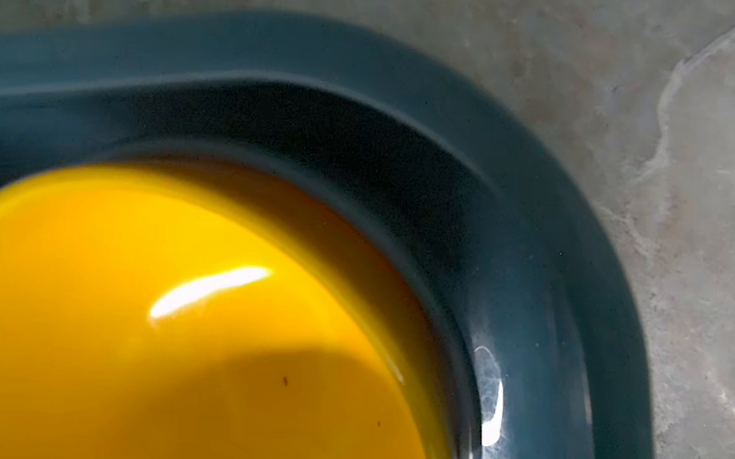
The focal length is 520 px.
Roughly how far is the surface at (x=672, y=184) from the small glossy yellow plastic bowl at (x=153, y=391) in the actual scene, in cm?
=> 14.1 cm.
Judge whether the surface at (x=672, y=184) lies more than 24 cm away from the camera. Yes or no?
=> No.
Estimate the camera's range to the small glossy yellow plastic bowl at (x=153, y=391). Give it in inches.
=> 5.7 in.
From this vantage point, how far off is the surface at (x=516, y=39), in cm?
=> 12.1 cm.
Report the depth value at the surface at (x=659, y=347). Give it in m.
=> 0.134 m.
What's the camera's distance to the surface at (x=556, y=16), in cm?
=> 11.6 cm.
